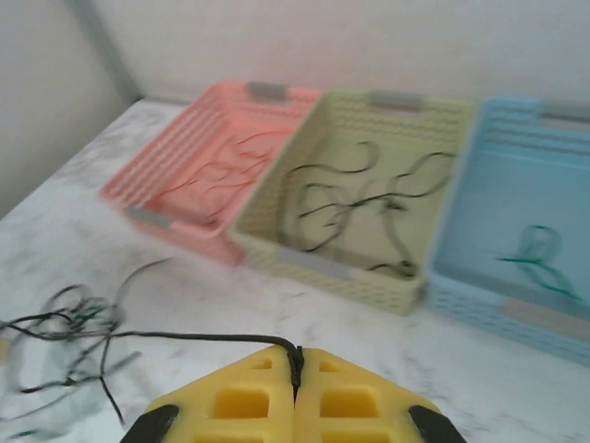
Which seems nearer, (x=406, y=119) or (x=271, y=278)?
(x=271, y=278)

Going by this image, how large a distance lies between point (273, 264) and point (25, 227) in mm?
463

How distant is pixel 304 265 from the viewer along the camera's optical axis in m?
0.359

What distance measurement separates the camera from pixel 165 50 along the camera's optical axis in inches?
28.34

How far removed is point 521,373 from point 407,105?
13.70 inches

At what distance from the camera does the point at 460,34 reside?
1.512 ft

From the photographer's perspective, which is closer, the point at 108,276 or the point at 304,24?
the point at 108,276

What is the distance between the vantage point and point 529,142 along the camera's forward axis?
1.553 feet

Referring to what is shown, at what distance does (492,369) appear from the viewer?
0.340 m

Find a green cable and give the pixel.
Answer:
(536, 255)

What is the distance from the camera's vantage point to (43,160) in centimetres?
73.2

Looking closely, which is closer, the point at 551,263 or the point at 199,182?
the point at 551,263

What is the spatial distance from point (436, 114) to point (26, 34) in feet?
2.360

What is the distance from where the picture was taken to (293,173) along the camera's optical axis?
1.659 feet

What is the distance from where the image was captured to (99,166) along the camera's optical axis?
0.680m

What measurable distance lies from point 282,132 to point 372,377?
587 mm

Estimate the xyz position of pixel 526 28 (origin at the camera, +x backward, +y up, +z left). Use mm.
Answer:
(-426, 223, -269)

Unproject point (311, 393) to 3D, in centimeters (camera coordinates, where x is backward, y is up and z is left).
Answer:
(-6.8, -3.2, -0.3)
